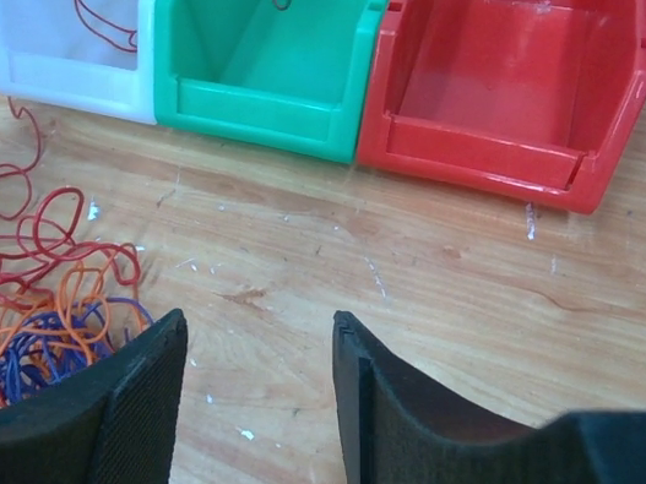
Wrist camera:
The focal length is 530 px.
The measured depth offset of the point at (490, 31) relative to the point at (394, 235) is 62 millimetres.
